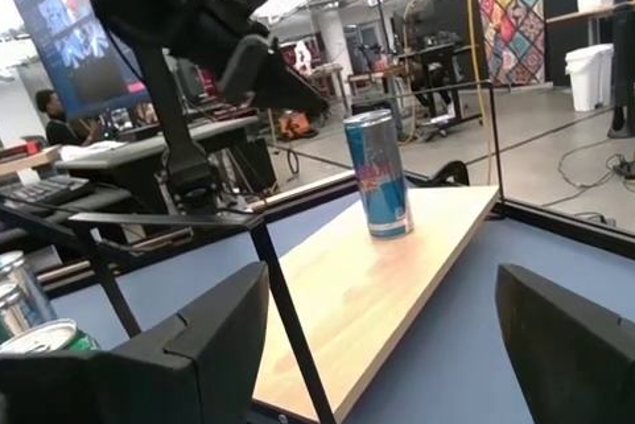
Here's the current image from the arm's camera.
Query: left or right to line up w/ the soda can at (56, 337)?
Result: left
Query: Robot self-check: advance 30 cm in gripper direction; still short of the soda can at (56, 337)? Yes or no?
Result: no
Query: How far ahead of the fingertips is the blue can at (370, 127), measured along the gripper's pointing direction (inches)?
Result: approx. 13.9 in
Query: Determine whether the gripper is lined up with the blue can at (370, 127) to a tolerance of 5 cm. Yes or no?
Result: yes
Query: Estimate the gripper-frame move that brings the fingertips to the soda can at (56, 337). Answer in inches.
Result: 7.7 in to the left; 4.5 in down; 5.0 in forward
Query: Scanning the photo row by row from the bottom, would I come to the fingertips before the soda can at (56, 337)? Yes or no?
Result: no
